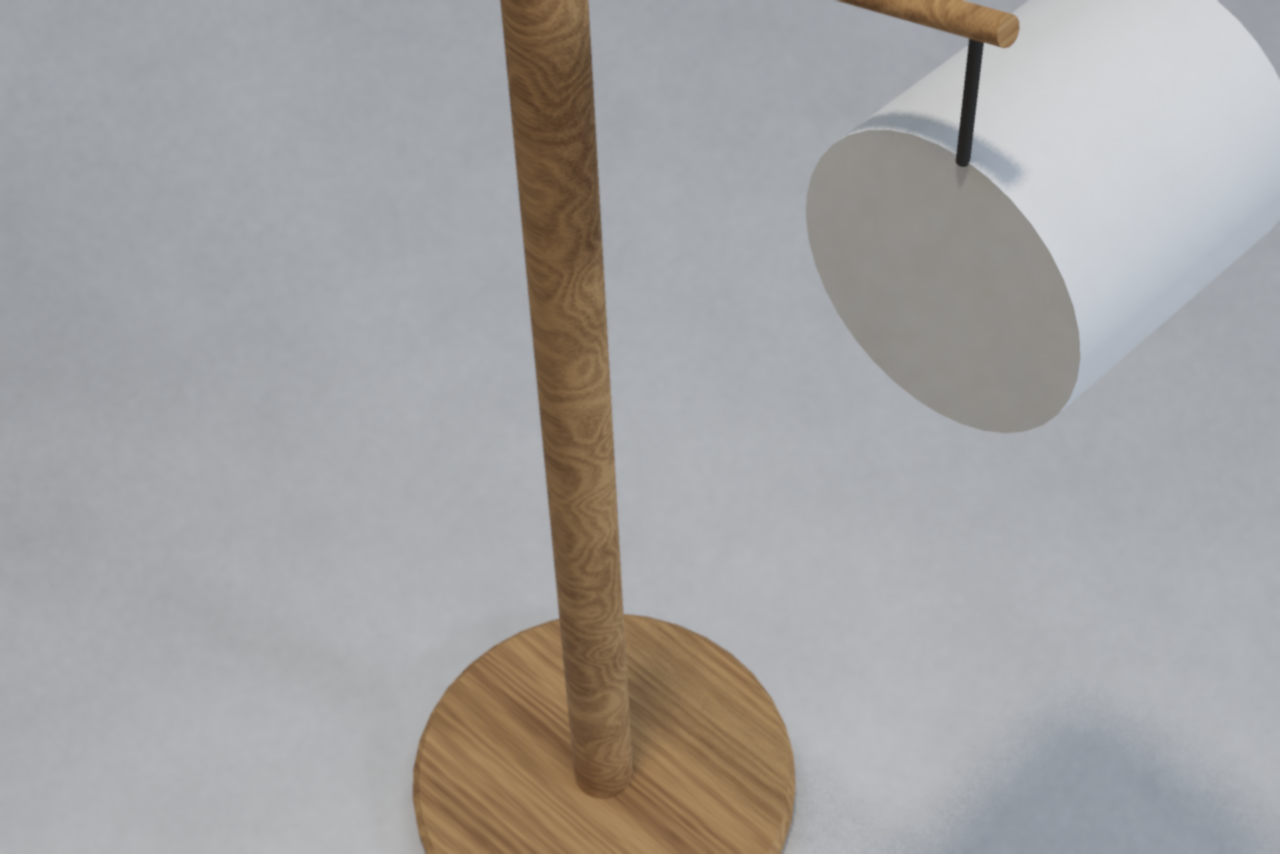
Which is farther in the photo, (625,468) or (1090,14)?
(625,468)

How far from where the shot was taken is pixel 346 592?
111.9 centimetres

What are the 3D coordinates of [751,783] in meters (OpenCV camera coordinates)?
(0.045, 0.143, 1.045)

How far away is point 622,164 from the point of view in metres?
1.257

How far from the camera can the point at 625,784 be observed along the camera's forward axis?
104.1 centimetres

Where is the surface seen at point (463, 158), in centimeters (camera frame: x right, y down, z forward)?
(-8.5, -13.0, 126.2)

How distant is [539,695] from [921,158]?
0.497 metres

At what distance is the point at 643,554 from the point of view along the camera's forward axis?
112.6 cm

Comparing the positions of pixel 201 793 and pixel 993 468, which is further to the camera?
pixel 993 468

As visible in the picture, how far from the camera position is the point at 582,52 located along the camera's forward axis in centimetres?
70.4

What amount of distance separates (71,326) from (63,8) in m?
0.208

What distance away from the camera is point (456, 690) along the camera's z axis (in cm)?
107.3

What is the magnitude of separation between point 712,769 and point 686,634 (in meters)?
0.064

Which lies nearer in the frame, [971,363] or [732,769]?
[971,363]

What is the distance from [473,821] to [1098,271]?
0.499m

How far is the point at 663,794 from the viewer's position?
1043 millimetres

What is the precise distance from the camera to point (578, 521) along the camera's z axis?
0.880 metres

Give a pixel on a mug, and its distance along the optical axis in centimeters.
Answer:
(1049,203), 60.6 centimeters
